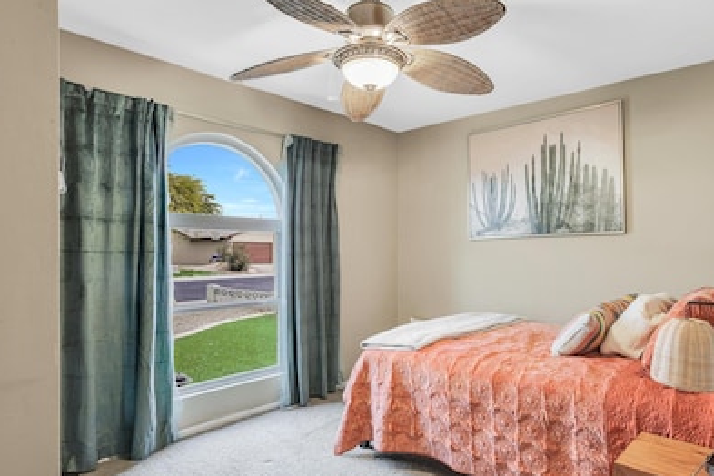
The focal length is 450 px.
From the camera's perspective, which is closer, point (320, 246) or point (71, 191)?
point (71, 191)

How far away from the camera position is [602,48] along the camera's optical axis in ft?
8.74

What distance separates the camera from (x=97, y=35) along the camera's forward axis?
2718 millimetres

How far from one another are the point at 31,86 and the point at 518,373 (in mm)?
2091

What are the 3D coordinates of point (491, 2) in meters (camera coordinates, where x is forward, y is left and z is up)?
(1.63, -0.49, 0.85)

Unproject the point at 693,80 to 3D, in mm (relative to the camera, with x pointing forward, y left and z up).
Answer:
(2894, -2243, 1041)

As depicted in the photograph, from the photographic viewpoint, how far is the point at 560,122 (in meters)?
3.45

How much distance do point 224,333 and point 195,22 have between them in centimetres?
253

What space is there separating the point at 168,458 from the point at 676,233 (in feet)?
11.8

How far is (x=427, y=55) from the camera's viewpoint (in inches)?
82.7

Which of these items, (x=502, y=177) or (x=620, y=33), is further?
(x=502, y=177)

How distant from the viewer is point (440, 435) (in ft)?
7.76

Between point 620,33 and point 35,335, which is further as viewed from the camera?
point 620,33

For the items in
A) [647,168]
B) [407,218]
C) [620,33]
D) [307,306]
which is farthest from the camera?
[407,218]

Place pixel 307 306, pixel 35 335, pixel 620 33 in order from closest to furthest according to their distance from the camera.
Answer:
pixel 35 335
pixel 620 33
pixel 307 306

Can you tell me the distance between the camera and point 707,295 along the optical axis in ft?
6.86

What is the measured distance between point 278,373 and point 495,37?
2919mm

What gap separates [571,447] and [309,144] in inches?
113

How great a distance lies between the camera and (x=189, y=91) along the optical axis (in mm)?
3202

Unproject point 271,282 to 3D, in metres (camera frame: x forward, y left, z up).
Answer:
(3.88, 0.71, -0.39)

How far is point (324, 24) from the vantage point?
6.19 ft

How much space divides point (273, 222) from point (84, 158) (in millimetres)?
1391

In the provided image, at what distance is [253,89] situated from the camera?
3531 millimetres
